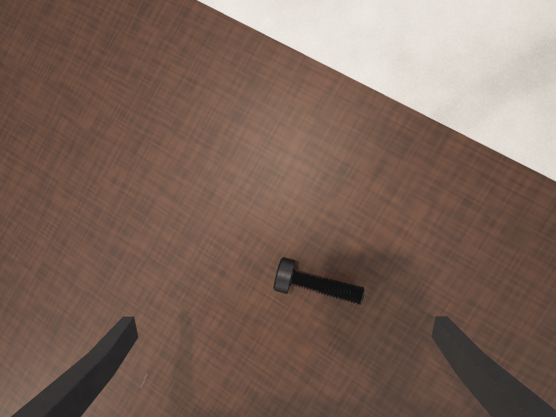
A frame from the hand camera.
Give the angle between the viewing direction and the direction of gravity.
Approx. 8 deg
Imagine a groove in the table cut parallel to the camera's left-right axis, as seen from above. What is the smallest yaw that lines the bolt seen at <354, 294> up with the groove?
Approx. 13 deg
